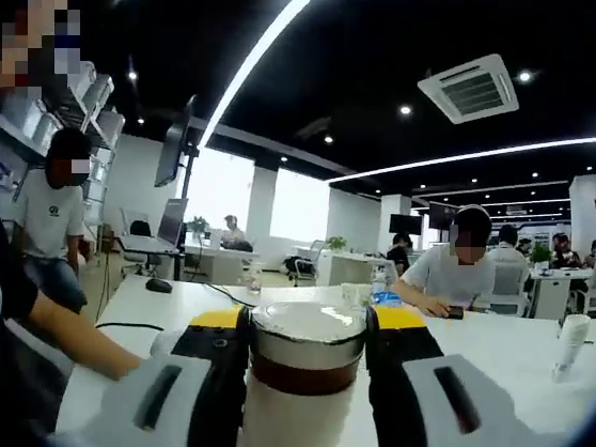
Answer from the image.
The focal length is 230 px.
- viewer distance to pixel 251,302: 0.8 m
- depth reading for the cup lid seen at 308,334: 0.1 m
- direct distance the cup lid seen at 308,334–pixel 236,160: 5.0 m
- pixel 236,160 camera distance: 4.7 m
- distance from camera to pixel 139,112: 3.1 m
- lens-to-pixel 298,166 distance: 5.2 m
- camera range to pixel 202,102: 2.9 m
